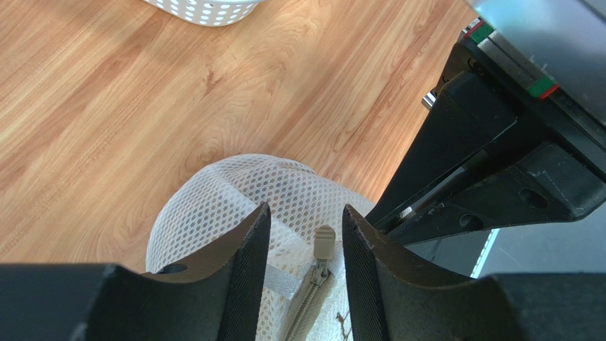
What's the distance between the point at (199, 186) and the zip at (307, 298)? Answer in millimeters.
Approx. 123 millimeters.

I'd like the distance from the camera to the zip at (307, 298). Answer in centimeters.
Approx. 14.5 centimeters.

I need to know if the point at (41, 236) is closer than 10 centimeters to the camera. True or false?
False.

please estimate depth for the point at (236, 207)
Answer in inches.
Approx. 8.2 inches.

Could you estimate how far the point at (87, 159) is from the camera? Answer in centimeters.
Approx. 23.3 centimeters.

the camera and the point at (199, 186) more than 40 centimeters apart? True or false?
False.

